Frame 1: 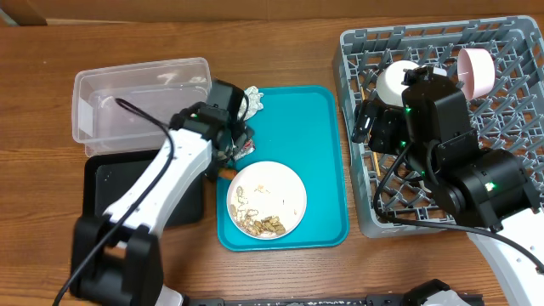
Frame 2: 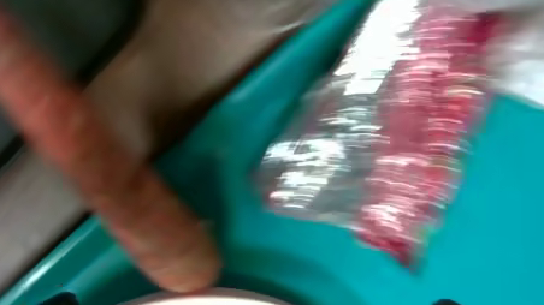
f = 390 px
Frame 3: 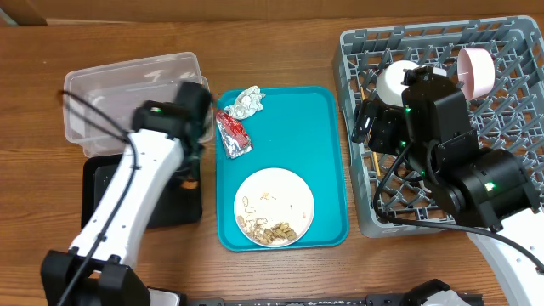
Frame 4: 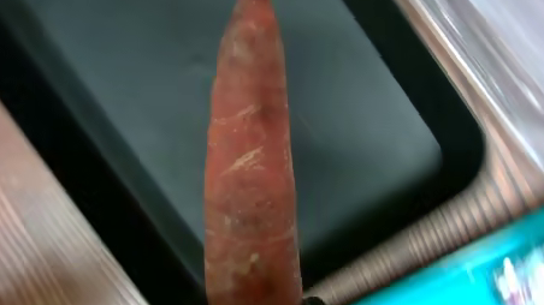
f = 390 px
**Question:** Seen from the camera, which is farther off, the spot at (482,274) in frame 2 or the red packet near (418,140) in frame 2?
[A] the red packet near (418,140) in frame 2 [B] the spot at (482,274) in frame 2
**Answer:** [B]

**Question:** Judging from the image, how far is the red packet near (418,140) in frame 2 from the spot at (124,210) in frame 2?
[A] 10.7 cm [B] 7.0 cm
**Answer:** [A]

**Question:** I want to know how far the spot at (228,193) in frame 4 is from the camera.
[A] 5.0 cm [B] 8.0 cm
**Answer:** [B]

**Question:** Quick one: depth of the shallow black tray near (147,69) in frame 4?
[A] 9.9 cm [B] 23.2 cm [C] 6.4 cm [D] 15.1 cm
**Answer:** [B]

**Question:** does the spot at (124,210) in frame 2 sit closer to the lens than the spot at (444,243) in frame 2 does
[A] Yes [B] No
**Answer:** [A]

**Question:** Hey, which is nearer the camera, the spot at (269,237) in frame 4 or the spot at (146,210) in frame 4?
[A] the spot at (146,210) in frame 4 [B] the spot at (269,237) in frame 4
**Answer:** [B]

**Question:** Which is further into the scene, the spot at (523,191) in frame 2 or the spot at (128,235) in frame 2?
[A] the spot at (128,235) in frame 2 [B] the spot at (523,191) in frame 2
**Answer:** [B]

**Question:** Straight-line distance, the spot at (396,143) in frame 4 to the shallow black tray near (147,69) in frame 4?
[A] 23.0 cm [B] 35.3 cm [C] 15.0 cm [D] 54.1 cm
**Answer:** [C]

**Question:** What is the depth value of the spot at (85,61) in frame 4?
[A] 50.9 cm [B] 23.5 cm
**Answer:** [B]

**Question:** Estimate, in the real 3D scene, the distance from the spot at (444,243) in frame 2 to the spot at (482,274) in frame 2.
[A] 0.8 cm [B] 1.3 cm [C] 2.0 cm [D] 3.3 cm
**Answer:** [D]

